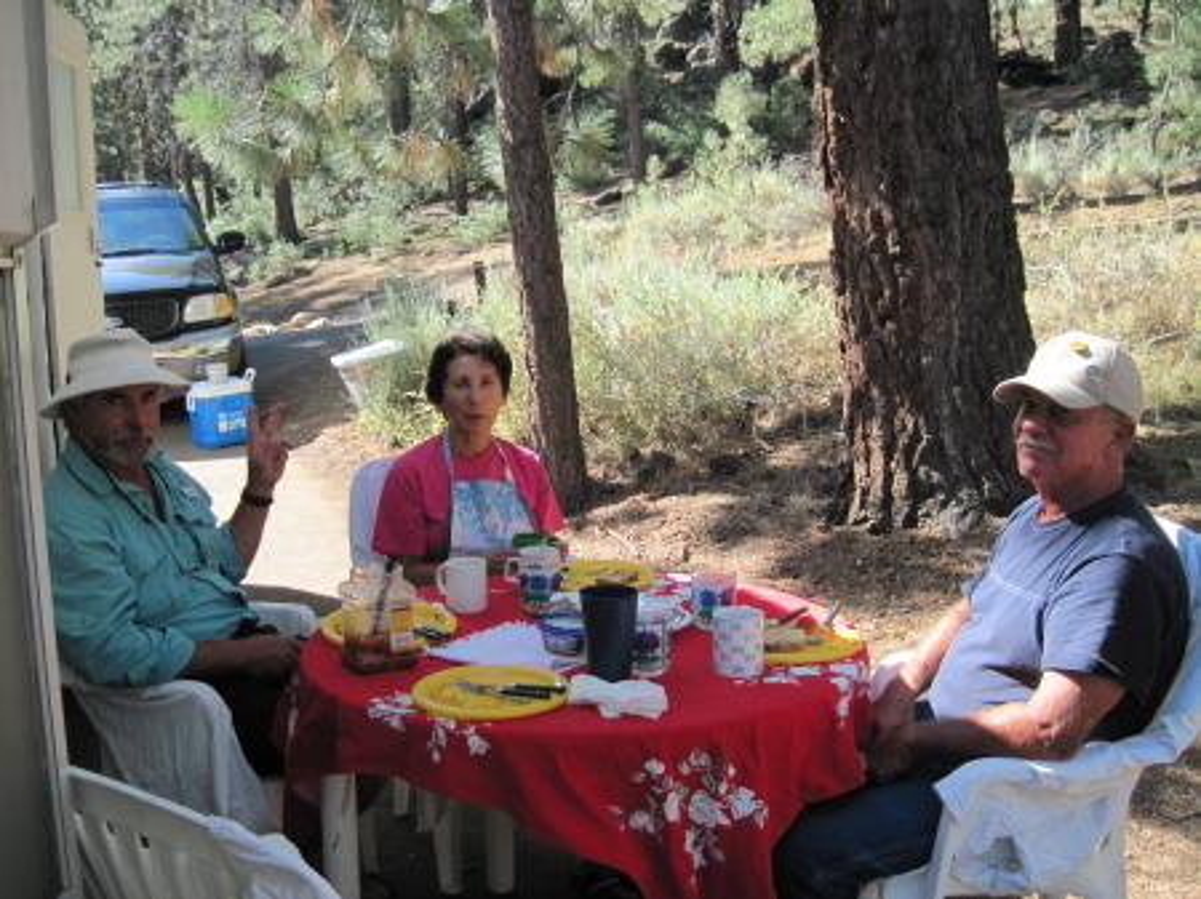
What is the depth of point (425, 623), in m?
3.059
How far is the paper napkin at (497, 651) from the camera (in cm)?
289.1
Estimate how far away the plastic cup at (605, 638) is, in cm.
256.4
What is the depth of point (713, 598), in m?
3.035
